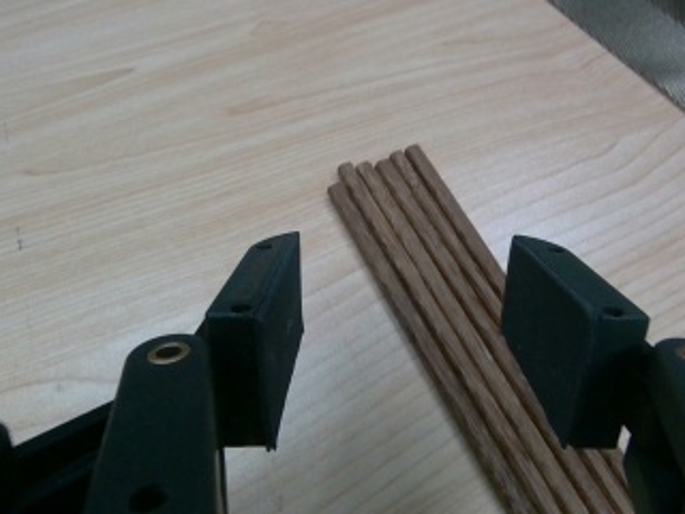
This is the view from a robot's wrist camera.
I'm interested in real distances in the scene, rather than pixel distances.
Operator: distance from the point at <409, 482> to the point at <41, 328>?
Robot: Around 13.5 cm, point to point.
Operator: distance from the point at <223, 213> to the point at <33, 395>?
Robot: Around 8.9 cm, point to point.
Operator: distance from the point at <339, 326> to the point at <165, 112>?
Robot: Around 13.8 cm, point to point.
Operator: Estimate depth: the point at <409, 482>.
Robot: 13.5 cm or so.
Operator: Is the point at <108, 234> farther from the camera than the point at <33, 395>, or is it the other way around?
Robot: The point at <108, 234> is deeper.
Operator: depth from camera for the point at <223, 213>
Robot: 18.9 cm, roughly.
